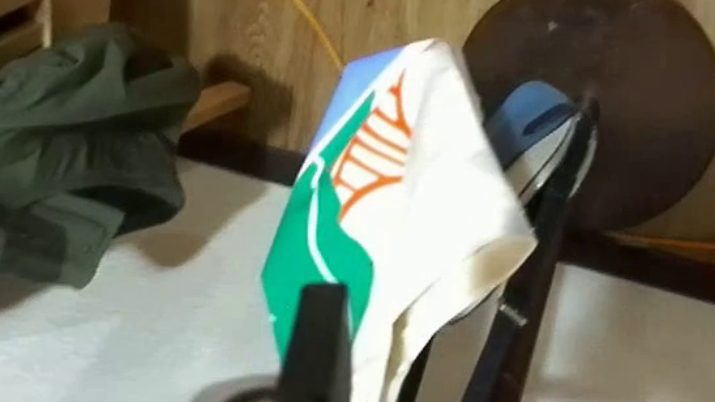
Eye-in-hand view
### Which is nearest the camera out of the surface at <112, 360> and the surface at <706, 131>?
the surface at <112, 360>

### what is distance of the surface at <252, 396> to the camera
11.8 cm

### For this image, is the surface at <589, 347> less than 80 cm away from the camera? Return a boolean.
false

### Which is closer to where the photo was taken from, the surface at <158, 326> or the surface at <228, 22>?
the surface at <158, 326>

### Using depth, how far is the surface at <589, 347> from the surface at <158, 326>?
54.3 cm

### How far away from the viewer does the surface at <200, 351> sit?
109.7 cm

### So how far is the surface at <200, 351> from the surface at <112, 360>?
9.4 cm

